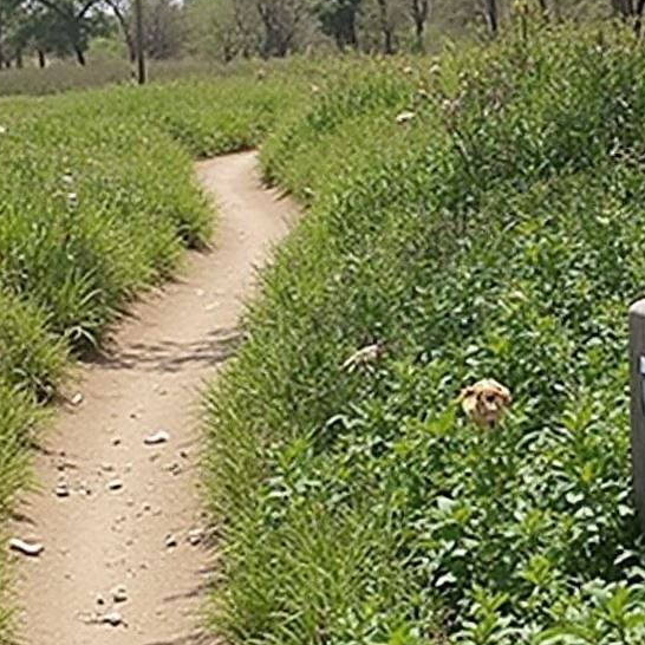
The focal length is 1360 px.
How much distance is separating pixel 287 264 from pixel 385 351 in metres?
2.42

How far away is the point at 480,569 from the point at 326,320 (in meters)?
2.65

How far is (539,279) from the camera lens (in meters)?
5.44

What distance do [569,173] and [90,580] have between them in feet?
11.8

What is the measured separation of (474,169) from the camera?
7799mm

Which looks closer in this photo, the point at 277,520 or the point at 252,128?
the point at 277,520

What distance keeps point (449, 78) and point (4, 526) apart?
7.35 meters

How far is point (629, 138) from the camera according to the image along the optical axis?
7.55 metres

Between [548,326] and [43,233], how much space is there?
12.4 feet

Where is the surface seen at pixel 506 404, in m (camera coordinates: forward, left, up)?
(4.25, -0.58, -0.26)

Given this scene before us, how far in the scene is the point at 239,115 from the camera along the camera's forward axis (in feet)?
60.1

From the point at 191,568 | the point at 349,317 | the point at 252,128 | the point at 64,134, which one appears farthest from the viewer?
the point at 252,128

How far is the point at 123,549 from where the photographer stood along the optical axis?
17.2 ft

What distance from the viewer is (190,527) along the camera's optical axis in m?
5.32

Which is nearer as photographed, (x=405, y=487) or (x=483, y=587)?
(x=483, y=587)

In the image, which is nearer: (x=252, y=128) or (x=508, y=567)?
(x=508, y=567)

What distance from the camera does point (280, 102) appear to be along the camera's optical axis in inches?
738

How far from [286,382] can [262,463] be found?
1.96ft

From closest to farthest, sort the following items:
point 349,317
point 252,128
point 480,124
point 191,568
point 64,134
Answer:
point 191,568
point 349,317
point 480,124
point 64,134
point 252,128

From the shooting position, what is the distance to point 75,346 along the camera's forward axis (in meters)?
7.44

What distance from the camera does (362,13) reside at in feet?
162

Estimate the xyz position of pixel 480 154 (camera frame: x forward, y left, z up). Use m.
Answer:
(8.01, -0.94, 1.00)

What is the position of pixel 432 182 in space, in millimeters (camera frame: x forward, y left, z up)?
(7877, -643, 816)
